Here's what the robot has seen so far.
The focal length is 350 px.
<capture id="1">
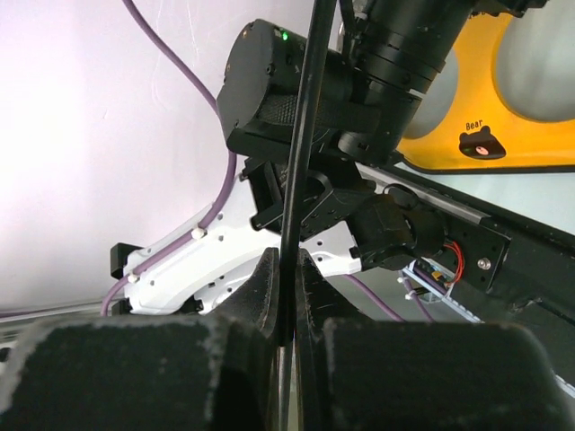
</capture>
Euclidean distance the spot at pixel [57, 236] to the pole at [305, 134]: 0.609 meters
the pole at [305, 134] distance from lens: 0.102 meters
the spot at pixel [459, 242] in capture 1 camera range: 0.445 meters
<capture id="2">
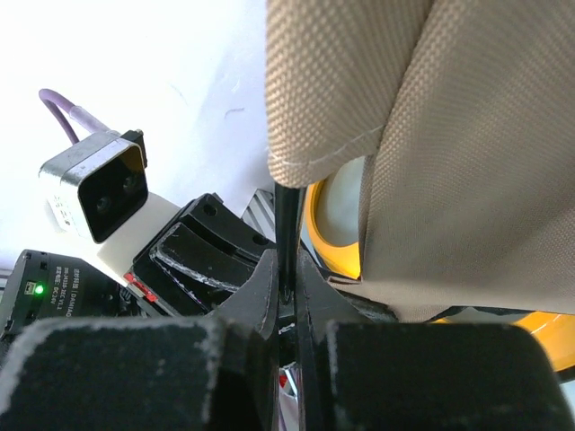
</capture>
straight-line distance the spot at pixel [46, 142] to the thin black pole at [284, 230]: 0.566 meters
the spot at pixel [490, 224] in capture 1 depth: 0.411 meters
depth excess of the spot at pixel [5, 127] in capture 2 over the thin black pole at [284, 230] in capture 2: 0.388 meters
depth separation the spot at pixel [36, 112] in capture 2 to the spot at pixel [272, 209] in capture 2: 0.165 meters
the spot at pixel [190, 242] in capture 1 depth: 0.312 meters
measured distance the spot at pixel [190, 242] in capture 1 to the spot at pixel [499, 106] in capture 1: 0.332 meters
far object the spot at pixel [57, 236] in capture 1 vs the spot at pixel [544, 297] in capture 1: The spot at pixel [57, 236] in capture 1
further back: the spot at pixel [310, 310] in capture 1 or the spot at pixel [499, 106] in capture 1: The spot at pixel [499, 106] in capture 1
